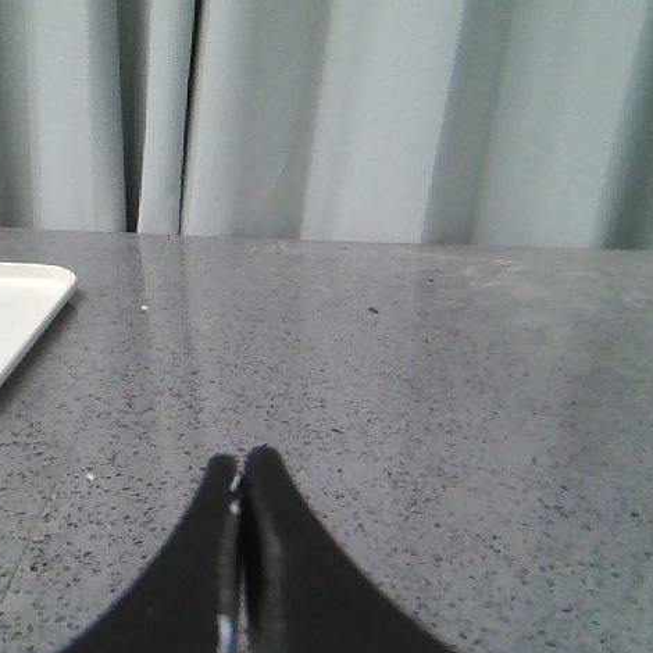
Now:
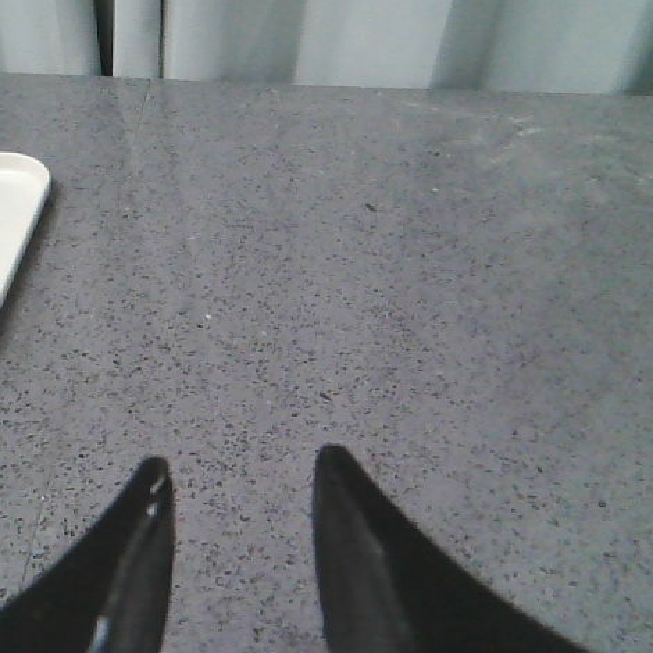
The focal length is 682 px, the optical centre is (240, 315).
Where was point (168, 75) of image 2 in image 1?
[186, 233]
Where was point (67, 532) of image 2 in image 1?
[70, 524]
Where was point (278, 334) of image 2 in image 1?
[289, 388]
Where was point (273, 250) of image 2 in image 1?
[281, 334]
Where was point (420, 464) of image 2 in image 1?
[439, 481]
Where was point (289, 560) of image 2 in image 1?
hidden
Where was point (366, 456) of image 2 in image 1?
[382, 474]
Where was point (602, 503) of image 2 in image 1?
[634, 513]
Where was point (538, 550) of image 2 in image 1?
[573, 549]
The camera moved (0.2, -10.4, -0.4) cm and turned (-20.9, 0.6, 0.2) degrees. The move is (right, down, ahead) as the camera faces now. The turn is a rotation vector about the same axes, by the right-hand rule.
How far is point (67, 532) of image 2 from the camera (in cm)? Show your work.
Match in image 1: (70, 524)
Lens distortion: small
With the camera's turn undone = (70, 524) rotated by (20.9, -0.6, -0.2) degrees = (70, 270)
Parallax in y = 270 - 532 = -262 px
Pixels from centre = 270 - 315 = -45 px
Depth = (focal length · move down - pixels from centre · move ahead) / parallax = (682 · (-10.4) - (-45) · (-0.4)) / (-262) = (-7092.8 - 18) / (-262) = -7110.8 / (-262) = 27.1 cm
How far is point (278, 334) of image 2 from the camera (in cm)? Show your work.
Match in image 1: (289, 388)
Lens distortion: small
With the camera's turn undone = (289, 388) rotated by (20.9, -0.6, -0.2) degrees = (283, 135)
Parallax in y = 135 - 334 = -199 px
Pixels from centre = 135 - 315 = -180 px
Depth = (focal length · move down - pixels from centre · move ahead) / parallax = (682 · (-10.4) - (-180) · (-0.4)) / (-199) = (-7092.8 - 72) / (-199) = -7164.8 / (-199) = 36.0 cm
